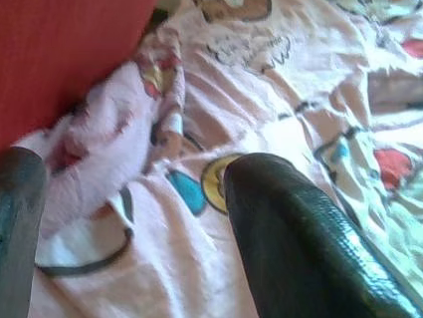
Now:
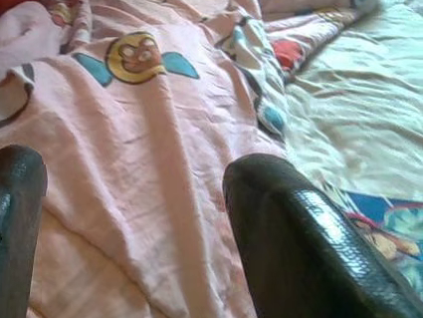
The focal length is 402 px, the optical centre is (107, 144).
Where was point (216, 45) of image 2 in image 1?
[315, 153]
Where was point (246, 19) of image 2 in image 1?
[353, 131]
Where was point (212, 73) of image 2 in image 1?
hidden
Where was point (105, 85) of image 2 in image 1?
[198, 213]
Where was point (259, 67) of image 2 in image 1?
[362, 197]
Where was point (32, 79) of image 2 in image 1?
[131, 218]
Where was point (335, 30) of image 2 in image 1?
out of view
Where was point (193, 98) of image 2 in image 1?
hidden
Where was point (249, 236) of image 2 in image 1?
on the gripper
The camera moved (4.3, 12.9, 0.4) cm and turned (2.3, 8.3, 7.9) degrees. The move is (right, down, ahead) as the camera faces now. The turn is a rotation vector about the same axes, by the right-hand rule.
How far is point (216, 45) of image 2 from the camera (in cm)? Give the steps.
Same point in image 1: (315, 153)
Lens distortion: small
Without the rotation = (315, 153) rotated by (-2.3, -8.3, -7.9) degrees = (246, 145)
Disparity in y = 145 - 45 = 100 px
Pixels from centre = 145 - 144 = 1 px
Depth = (focal length × move down - pixels from centre × move ahead) / disparity = (402 × 12.9 - 1 × 0.4) / 100 = (5185.8 - 0.4) / 100 = 5185.4 / 100 = 51.9 cm
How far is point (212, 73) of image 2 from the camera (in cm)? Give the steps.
Same point in image 1: hidden, so can't triangulate
Estimated depth ≈ 44.2 cm
